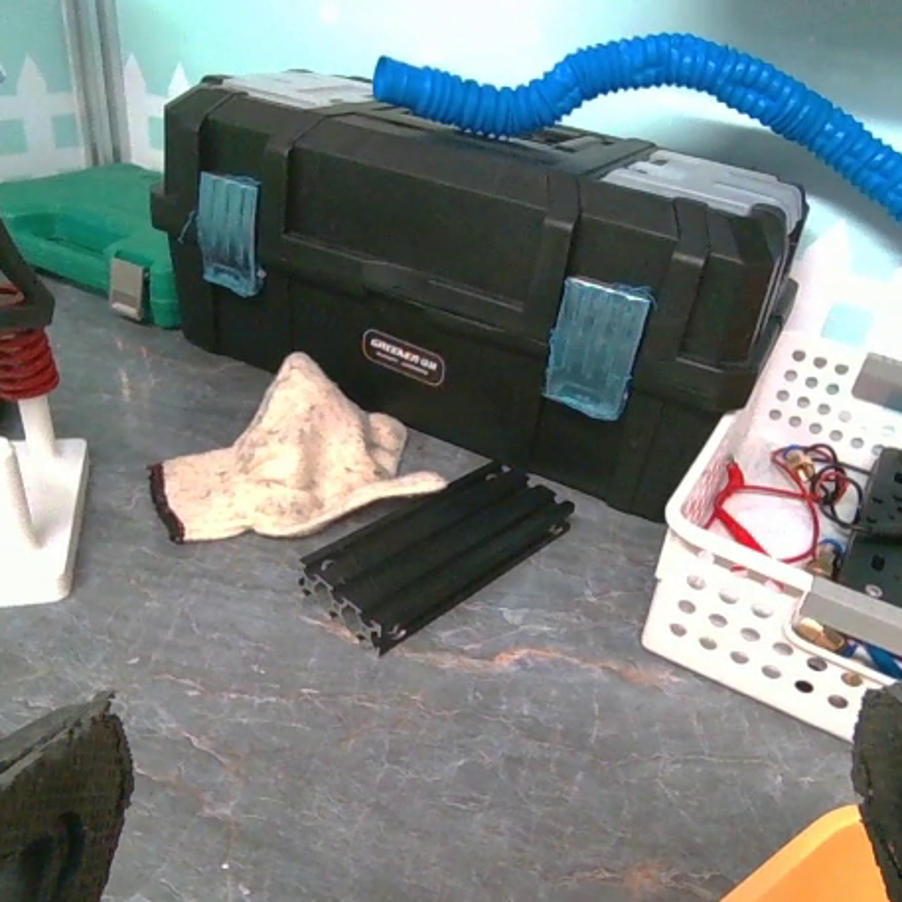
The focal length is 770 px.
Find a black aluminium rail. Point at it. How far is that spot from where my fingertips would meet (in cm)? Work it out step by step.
Where the fingertips would meet: pixel (469, 734), depth: about 9.6 cm
Black aluminium rail: pixel (385, 581), depth: about 35.7 cm
Forward = object depth - fingertip depth = 35.7 - 9.6 = 26.1 cm
Right of the fingertips: about -3.6 cm
Down from the fingertips: about 1.9 cm
Total distance = sqrt(forward^2 + right^2 + down^2) = sqrt(26.1^2 + (-3.6)^2 + 1.9^2) = 26.4 cm
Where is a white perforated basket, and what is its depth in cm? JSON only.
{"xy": [725, 606], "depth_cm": 33.0}
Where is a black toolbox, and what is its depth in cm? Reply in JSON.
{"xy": [561, 297], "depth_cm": 40.4}
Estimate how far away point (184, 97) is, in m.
0.481
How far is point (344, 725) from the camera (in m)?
0.313
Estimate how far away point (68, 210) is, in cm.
62.4
